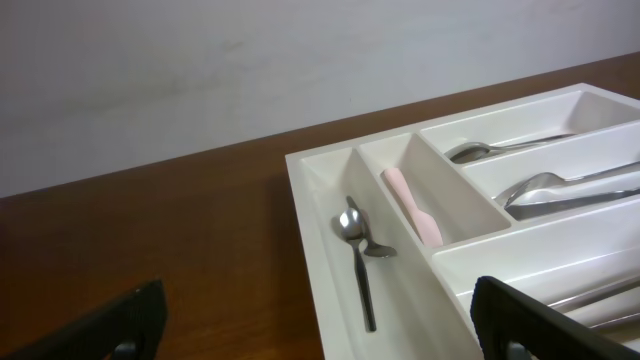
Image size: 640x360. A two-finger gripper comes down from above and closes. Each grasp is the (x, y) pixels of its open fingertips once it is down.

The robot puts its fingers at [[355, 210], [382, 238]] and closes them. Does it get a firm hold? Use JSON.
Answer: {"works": false, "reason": "slips"}

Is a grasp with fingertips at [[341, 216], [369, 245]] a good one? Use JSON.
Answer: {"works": true}

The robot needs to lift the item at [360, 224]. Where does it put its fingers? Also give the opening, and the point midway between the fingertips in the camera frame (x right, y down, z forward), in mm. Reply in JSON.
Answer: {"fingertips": [[334, 231], [372, 225]], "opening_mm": 42, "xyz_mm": [36, 52, 355]}

